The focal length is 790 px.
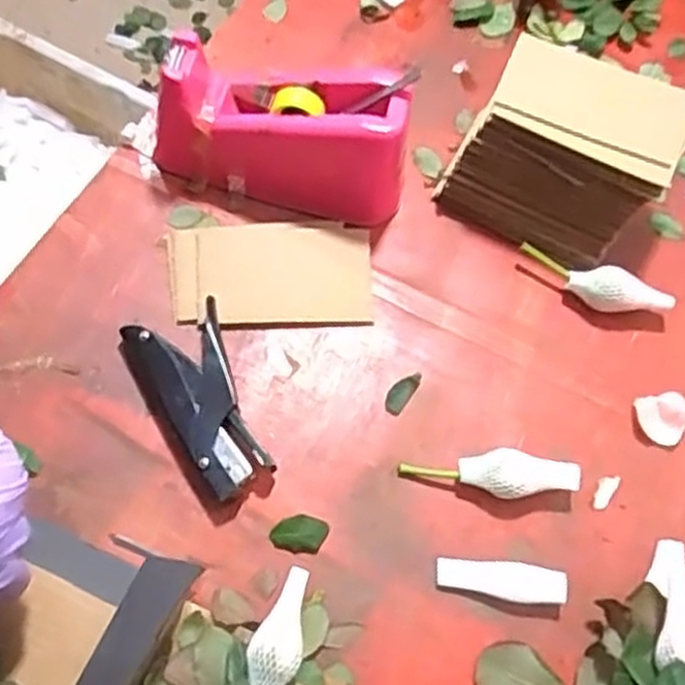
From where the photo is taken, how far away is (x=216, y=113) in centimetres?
61.4

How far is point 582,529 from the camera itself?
576 mm

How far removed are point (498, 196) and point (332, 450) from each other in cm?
24.6

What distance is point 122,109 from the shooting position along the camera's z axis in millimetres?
1210

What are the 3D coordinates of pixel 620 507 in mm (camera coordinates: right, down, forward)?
(203, 121, 586)

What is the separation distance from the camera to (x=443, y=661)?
0.524 m

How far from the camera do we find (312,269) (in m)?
0.634

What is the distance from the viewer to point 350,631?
52.6 centimetres

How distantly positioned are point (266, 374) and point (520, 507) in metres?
0.210

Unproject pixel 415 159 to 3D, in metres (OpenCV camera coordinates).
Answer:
(0.061, -0.156, 0.697)

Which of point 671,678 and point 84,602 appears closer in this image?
point 84,602

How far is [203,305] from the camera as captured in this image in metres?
0.610

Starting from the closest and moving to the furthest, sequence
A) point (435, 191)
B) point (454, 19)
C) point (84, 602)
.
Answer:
1. point (84, 602)
2. point (435, 191)
3. point (454, 19)

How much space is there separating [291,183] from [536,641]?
387 millimetres

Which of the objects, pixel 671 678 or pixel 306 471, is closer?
pixel 671 678

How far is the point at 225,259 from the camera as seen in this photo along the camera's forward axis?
24.79 inches

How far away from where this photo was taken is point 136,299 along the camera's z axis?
61.6 centimetres

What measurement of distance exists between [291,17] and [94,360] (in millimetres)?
382

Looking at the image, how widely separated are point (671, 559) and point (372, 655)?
0.693 feet

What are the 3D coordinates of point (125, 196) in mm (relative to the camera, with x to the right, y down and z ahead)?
(-180, -120, 656)

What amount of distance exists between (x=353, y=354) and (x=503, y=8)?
394 mm

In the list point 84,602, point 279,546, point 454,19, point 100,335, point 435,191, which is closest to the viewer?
point 84,602

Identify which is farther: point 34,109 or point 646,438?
point 34,109
